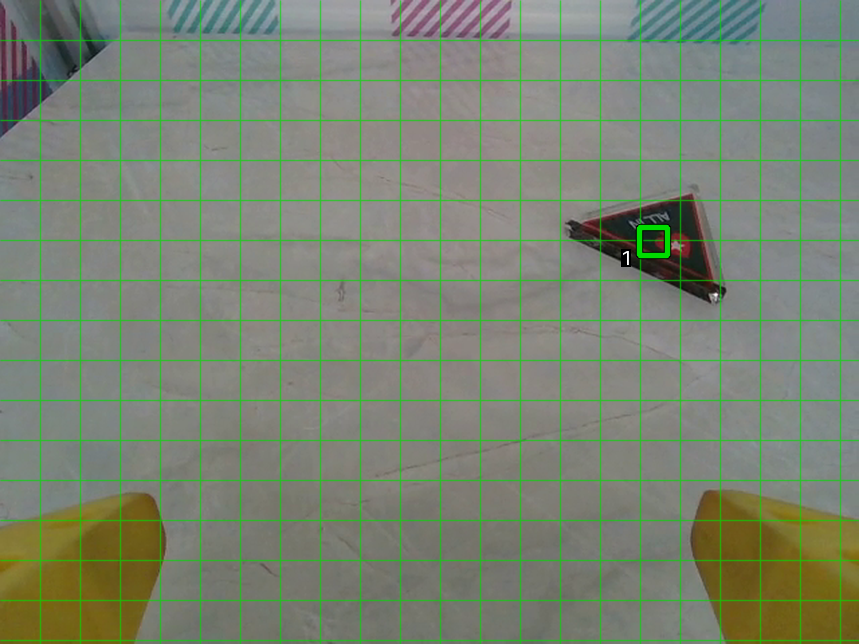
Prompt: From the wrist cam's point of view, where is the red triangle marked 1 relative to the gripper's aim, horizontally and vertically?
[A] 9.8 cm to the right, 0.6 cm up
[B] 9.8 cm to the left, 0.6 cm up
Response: A

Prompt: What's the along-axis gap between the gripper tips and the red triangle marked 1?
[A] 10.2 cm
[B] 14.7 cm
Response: B

